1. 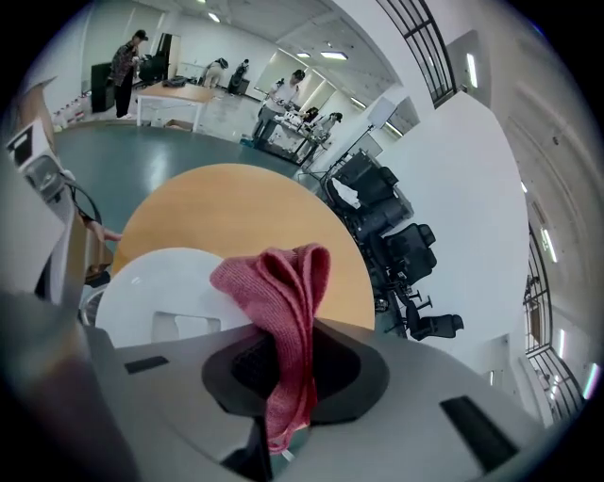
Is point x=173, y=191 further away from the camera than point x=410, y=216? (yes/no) No.
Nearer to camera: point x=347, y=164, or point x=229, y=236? Point x=229, y=236.
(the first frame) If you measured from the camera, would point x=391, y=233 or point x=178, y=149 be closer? Point x=178, y=149.
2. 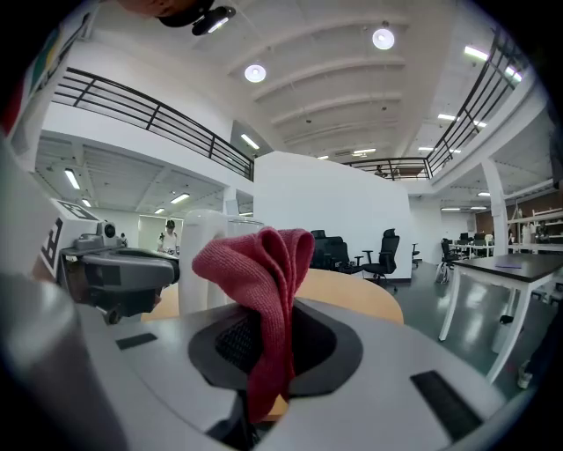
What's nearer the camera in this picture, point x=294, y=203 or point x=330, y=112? Point x=294, y=203.
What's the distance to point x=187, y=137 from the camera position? 2.3m.
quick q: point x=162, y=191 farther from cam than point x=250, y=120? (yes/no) No.
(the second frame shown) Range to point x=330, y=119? 4.6m.
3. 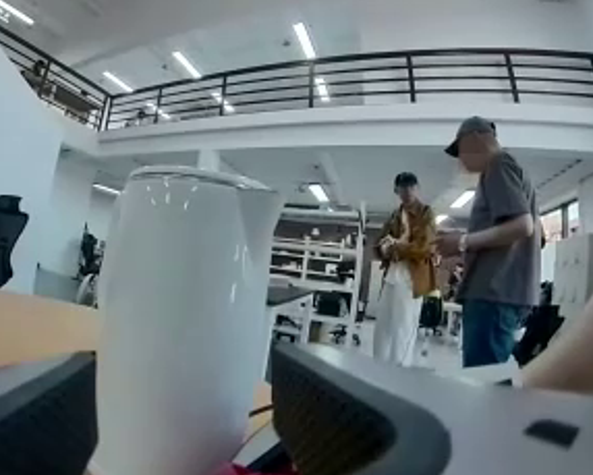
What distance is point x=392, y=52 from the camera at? 4.0m.
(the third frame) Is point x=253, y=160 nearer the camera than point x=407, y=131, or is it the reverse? Point x=407, y=131.
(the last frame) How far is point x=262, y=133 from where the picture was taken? 4.2m.
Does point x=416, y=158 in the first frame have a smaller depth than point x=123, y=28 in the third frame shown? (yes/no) Yes.
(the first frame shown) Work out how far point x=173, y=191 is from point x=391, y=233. 2.7m.
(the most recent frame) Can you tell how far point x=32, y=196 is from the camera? 2.5m.
